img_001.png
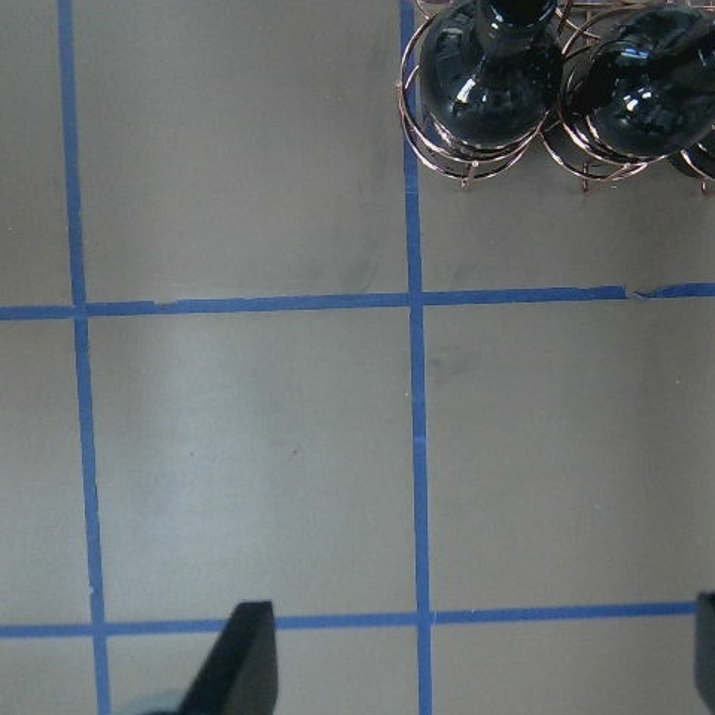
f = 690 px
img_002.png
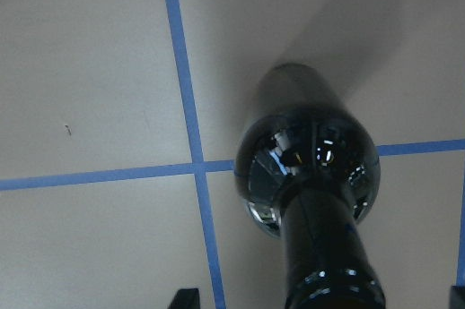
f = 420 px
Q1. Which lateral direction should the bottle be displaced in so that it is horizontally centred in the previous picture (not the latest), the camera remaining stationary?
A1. left

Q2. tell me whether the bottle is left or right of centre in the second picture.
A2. right

